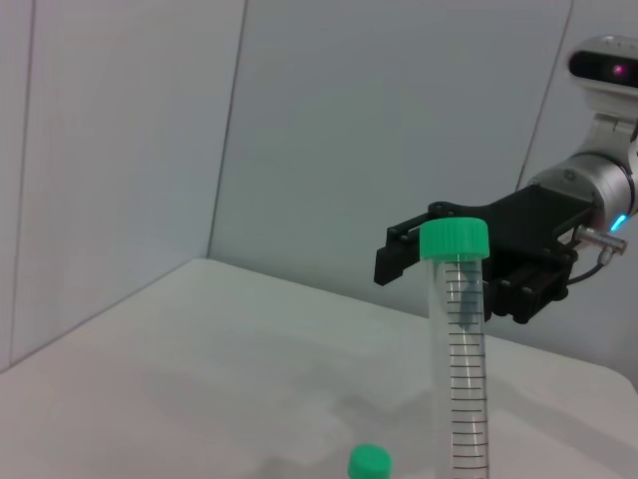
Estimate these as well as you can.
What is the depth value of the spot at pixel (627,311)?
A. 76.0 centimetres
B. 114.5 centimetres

A

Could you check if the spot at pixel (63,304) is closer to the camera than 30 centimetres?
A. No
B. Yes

A

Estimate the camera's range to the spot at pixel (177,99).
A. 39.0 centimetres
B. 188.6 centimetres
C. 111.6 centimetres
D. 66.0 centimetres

D

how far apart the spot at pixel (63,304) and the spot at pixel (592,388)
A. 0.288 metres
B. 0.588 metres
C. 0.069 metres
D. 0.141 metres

B

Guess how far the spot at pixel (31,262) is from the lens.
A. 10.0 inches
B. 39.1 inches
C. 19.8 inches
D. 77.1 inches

C

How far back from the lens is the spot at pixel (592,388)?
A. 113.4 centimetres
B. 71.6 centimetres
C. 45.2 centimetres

B

